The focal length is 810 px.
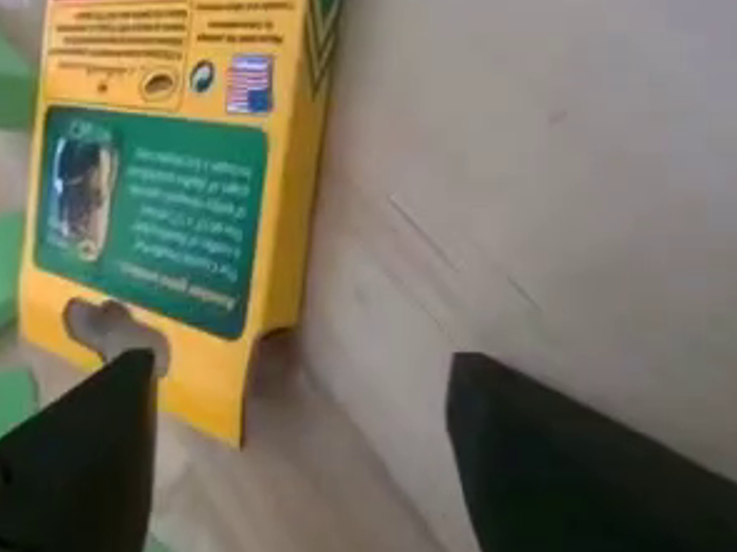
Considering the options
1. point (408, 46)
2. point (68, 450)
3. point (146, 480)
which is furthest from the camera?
point (408, 46)

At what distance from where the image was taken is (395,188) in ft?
0.40

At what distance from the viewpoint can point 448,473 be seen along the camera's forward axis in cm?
11.7

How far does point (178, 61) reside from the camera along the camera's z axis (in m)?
0.13

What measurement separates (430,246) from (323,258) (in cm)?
1.9

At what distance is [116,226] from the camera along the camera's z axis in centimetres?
14.4

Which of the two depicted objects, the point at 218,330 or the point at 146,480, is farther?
the point at 218,330

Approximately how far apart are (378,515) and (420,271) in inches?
1.48

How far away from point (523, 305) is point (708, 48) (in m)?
0.04

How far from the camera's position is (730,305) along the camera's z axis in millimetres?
96

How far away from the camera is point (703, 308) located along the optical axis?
0.10 meters

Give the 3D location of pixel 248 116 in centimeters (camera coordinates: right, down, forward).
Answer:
(-1.9, -2.5, 12.3)

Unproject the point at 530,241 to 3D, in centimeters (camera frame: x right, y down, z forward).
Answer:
(2.0, -0.5, 10.9)

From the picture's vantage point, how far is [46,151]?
0.16 metres

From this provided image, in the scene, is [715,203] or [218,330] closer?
[715,203]

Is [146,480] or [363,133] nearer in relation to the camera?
[146,480]

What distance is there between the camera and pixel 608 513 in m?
0.07

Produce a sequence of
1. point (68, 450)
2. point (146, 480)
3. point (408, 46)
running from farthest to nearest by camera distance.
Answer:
point (408, 46), point (146, 480), point (68, 450)

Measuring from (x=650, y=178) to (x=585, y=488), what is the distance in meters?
0.04

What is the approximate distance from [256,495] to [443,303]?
0.05 m

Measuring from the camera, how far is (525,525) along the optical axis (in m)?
0.09

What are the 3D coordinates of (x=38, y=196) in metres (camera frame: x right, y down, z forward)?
(-0.068, -0.017, 0.158)
